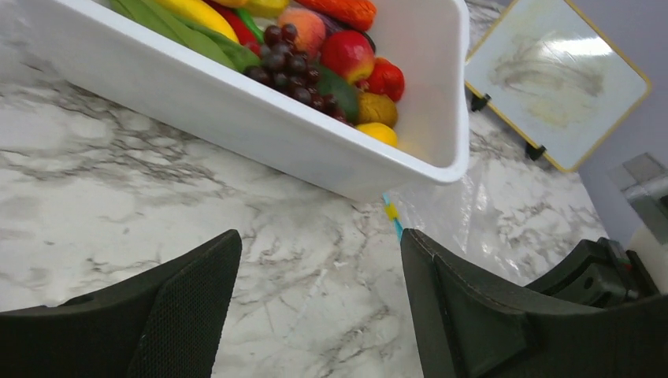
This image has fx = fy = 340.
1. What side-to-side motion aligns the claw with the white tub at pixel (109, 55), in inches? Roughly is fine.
Probably 7 in left.
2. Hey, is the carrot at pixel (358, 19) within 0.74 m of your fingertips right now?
Yes.
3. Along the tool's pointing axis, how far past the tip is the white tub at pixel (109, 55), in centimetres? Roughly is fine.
Roughly 17 cm ahead of the tips.
